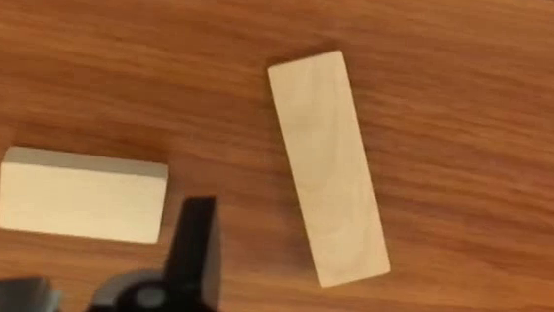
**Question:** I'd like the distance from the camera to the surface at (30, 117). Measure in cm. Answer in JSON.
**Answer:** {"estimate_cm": 27.7}

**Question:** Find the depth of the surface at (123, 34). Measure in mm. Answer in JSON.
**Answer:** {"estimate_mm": 266}

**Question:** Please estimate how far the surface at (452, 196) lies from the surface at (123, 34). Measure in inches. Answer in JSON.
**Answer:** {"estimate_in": 5.8}

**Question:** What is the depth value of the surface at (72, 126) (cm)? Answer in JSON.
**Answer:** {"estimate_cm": 27.9}

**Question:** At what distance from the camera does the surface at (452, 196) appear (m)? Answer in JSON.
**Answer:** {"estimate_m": 0.303}

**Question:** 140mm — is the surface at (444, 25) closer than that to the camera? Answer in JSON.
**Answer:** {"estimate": false}

